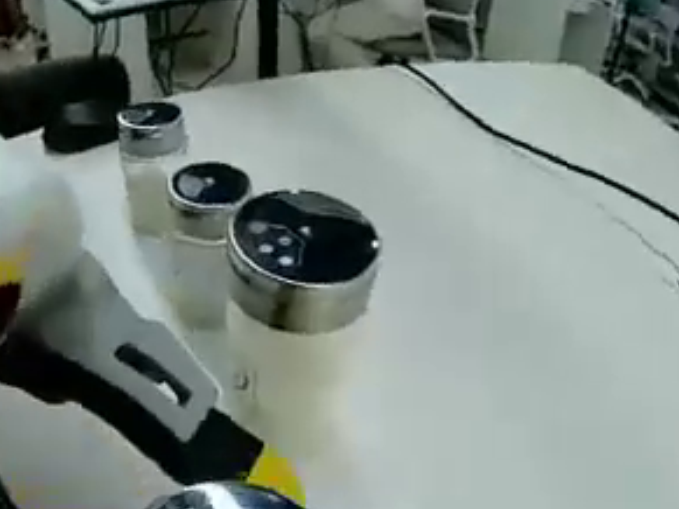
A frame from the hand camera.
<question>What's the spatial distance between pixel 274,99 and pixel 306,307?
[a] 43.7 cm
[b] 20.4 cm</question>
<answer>[a]</answer>
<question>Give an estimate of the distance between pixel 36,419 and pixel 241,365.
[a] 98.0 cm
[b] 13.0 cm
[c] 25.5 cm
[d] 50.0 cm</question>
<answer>[b]</answer>
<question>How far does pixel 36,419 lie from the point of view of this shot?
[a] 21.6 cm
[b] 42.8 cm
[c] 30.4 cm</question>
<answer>[a]</answer>
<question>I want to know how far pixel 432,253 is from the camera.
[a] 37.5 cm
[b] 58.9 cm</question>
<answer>[a]</answer>
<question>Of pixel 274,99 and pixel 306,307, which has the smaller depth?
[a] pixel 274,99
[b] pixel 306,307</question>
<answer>[b]</answer>
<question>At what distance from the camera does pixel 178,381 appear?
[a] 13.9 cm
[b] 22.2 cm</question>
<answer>[a]</answer>
